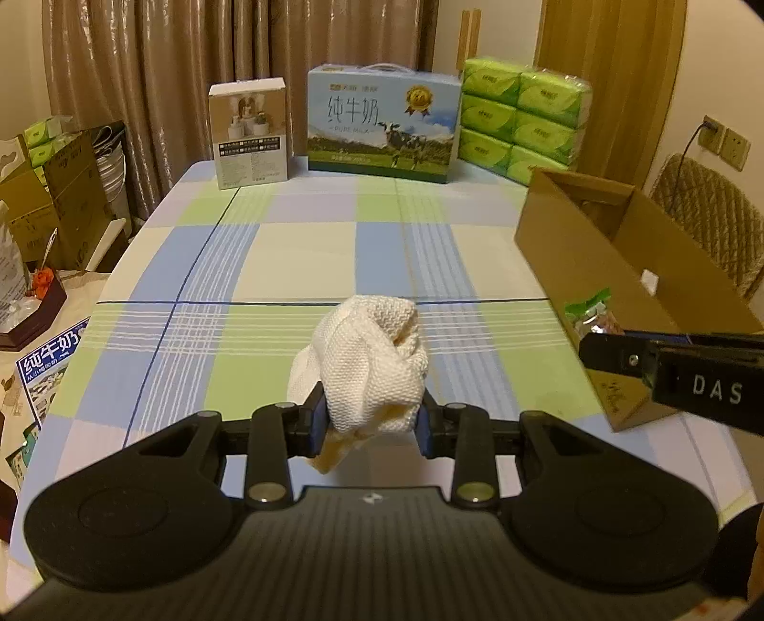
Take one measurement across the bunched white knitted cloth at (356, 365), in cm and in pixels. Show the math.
Actual span ~ 5.5 cm
Endpoints: (335, 308), (380, 430)
Apparent span = sqrt((380 - 335)**2 + (430 - 308)**2) = 130 px
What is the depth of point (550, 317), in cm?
41.4
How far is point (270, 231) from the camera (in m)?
0.51
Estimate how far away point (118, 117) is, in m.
1.15
